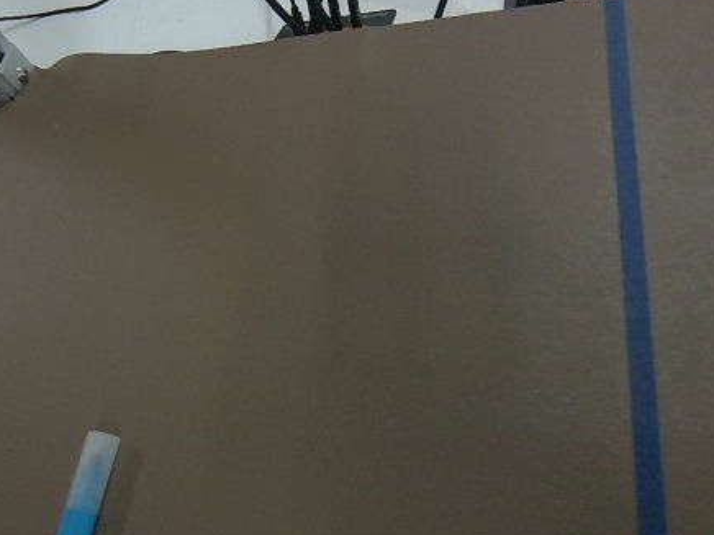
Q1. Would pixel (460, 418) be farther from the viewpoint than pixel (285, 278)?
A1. No

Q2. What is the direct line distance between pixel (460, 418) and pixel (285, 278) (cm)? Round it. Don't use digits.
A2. Eleven centimetres

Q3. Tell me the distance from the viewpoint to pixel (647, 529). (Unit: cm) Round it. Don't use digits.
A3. Twenty-nine centimetres

